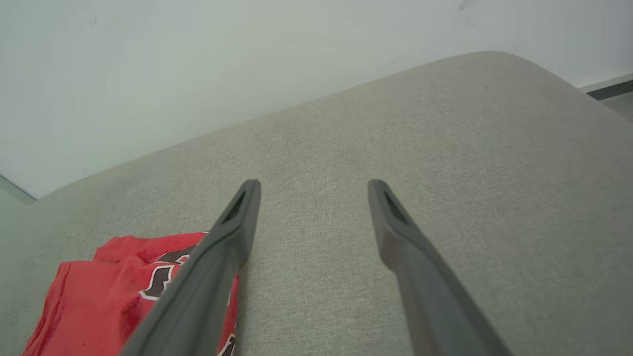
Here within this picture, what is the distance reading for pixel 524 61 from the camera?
0.395 m

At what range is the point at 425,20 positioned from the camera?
56.2cm

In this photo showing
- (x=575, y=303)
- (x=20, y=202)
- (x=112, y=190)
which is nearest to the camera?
(x=575, y=303)

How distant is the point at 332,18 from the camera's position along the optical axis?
0.553 metres

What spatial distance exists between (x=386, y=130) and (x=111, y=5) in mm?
608

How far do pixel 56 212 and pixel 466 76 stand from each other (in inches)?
30.07

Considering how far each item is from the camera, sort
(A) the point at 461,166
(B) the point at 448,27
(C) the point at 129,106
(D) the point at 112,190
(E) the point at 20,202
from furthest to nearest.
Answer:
(E) the point at 20,202
(C) the point at 129,106
(B) the point at 448,27
(D) the point at 112,190
(A) the point at 461,166

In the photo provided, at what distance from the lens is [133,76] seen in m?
0.615

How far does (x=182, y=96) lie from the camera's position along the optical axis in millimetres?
652

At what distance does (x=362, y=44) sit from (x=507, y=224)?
0.497 m

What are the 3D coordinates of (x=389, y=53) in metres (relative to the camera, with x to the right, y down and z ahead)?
(0.165, -0.282, 0.605)

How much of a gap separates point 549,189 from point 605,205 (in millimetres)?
39

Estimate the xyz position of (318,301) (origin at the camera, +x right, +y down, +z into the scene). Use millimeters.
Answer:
(2, 104, 229)

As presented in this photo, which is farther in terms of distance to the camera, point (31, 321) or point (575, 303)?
point (31, 321)

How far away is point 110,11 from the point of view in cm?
52.2

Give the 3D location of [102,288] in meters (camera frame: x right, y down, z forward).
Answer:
(-0.208, 0.108, 0.254)

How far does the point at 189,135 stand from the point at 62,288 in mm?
519

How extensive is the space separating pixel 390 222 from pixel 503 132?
11.20 inches

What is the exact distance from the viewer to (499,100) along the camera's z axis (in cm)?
33.3

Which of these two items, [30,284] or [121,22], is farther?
[121,22]

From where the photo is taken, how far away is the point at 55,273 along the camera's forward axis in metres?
0.359

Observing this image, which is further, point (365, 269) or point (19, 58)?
point (19, 58)

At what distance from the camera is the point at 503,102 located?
0.328m
